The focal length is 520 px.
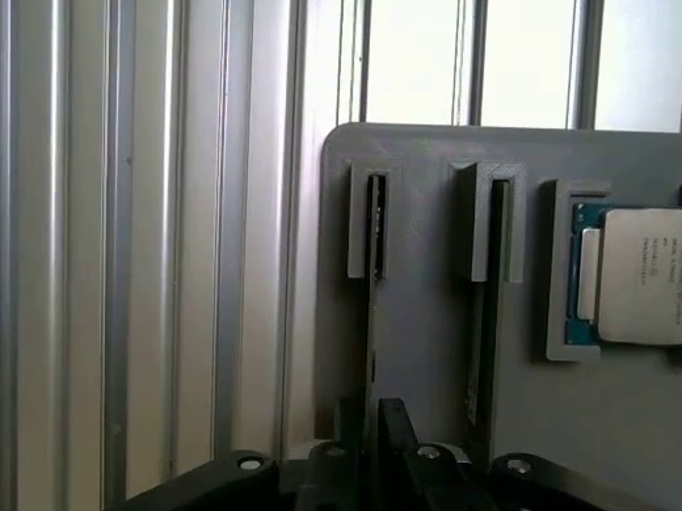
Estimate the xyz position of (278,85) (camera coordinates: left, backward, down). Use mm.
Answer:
(22, -178, -58)

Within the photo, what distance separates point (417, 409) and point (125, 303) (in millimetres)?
109

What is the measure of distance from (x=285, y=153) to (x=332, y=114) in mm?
21

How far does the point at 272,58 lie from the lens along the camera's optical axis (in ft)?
0.58

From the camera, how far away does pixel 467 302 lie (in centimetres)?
17.5

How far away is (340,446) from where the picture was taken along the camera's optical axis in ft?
0.37

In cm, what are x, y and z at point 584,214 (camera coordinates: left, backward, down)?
(-7.6, -16.3, -1.3)

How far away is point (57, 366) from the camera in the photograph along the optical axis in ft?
0.59

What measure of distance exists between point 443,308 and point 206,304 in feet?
0.27

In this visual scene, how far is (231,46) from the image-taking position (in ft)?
0.59

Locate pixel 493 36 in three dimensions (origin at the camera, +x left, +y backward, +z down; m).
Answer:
(-0.052, -0.179, -0.075)

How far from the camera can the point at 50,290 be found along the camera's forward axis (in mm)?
179

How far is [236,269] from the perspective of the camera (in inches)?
7.14

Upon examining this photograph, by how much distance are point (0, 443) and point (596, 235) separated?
0.713 feet

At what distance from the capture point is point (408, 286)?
0.17 meters

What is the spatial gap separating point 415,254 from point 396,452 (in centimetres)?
7.7

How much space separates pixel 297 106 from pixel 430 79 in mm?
47

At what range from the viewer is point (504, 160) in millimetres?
174
